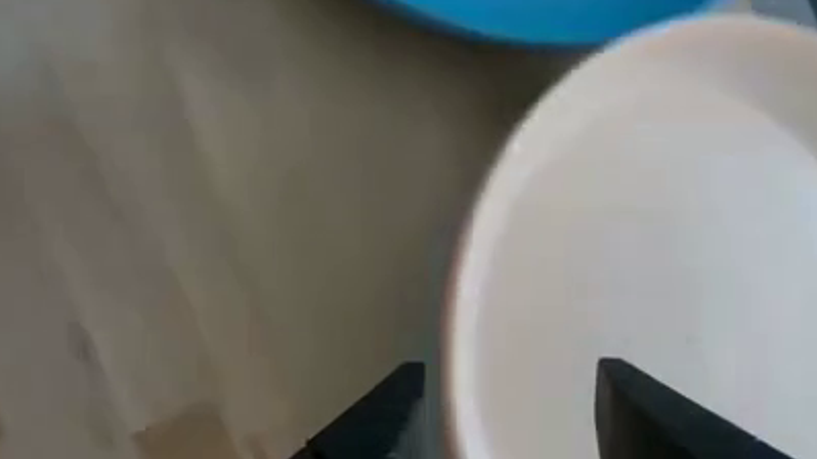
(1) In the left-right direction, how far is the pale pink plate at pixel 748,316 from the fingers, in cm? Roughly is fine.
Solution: 8 to the right
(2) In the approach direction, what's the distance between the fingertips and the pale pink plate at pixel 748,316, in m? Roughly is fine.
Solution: 0.09
